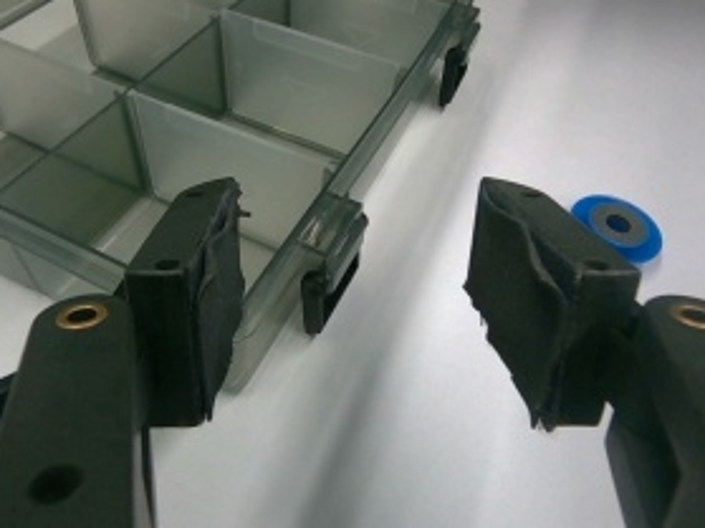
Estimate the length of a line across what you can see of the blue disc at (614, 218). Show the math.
Actual size ≈ 2.8 cm
Edges: (587, 198), (659, 253)
Size in pixels = √((659 - 587)² + (253 - 198)²) = 91 px
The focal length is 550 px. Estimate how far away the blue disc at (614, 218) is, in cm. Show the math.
Depth = focal length · actual size / size in pixels = 550 · 2.8 / 91 = 16.9 cm
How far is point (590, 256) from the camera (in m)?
0.068
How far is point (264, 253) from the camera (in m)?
0.164
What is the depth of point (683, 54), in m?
0.268
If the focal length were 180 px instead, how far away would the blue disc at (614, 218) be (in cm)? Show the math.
Depth = focal length · actual size / size in pixels = 180 · 2.8 / 91 = 5.5 cm
